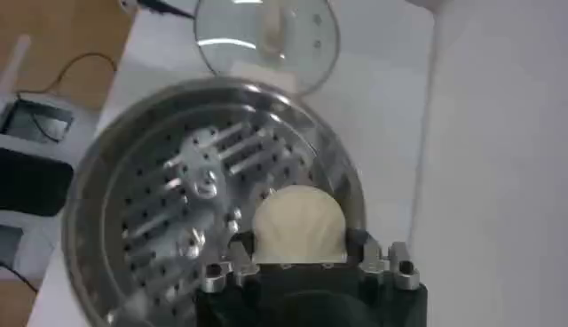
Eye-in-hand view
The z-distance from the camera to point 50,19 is 121.3 cm.
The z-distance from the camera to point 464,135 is 48.0 cm.
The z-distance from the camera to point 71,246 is 26.0 cm.
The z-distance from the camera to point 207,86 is 30.5 cm.
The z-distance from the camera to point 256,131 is 37.4 cm.
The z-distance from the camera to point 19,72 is 115.5 cm.
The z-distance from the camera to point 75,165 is 91.3 cm.
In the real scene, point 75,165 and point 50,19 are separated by 76.5 cm, point to point.
